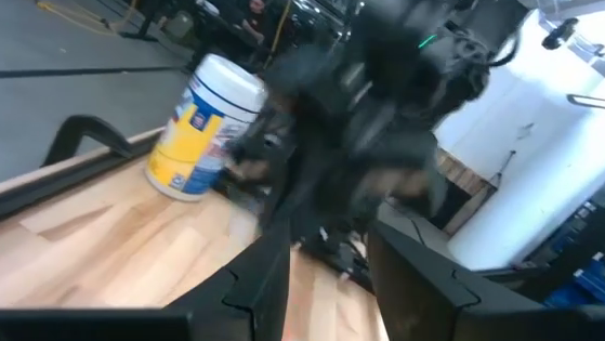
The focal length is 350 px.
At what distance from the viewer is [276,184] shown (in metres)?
0.26

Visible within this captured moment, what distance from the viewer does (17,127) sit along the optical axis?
1755 millimetres

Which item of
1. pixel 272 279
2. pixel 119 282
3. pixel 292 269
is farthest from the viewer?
pixel 292 269

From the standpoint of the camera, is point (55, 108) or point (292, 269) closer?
point (292, 269)

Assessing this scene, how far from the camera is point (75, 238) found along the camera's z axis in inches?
14.73

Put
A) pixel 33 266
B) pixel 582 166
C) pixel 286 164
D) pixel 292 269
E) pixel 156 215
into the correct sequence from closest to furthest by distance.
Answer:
1. pixel 286 164
2. pixel 33 266
3. pixel 156 215
4. pixel 292 269
5. pixel 582 166

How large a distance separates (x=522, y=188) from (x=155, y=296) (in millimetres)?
4806

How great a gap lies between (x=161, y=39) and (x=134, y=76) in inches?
64.02

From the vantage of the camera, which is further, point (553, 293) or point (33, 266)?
point (553, 293)

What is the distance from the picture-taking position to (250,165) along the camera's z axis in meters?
0.31

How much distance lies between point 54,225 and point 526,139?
196.19 inches

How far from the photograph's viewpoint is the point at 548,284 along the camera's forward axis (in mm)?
626

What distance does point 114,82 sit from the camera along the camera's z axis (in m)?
2.83

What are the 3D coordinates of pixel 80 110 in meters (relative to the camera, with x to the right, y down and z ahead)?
(-1.410, -0.378, 2.207)

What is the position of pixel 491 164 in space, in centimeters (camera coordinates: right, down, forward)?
(243.1, -8.3, 449.1)

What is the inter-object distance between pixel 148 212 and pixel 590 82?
5083 mm

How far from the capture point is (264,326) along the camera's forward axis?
0.217 ft

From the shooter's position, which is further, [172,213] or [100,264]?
[172,213]

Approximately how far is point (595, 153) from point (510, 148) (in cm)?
84.5

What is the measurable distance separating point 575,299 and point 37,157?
5547 millimetres

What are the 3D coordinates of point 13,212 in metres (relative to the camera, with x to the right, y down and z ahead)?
(-0.296, 0.043, 0.354)

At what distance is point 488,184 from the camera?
458.1cm

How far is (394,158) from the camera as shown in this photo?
0.23 metres
